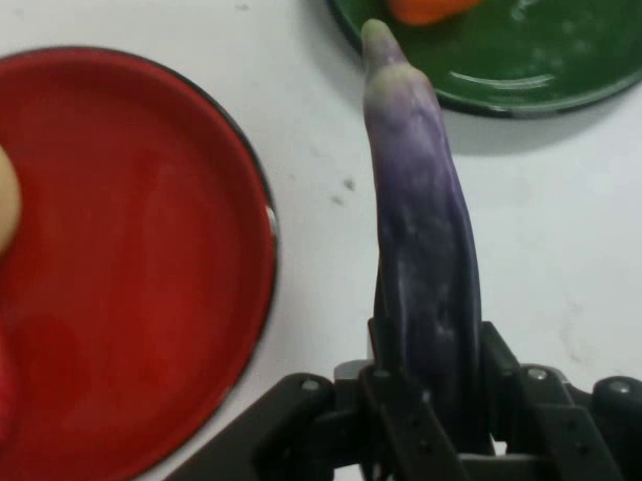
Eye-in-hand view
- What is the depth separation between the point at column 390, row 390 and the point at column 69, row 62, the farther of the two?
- 233 millimeters
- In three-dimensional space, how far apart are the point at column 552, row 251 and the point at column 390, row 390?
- 249 millimeters
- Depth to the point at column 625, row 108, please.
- 360 millimeters
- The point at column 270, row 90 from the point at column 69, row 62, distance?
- 112 millimeters
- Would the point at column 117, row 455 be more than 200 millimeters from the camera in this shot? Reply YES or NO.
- YES
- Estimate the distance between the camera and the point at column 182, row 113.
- 353 millimeters
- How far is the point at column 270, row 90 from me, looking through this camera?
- 376 millimeters
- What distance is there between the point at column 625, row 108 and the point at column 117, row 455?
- 331 millimeters
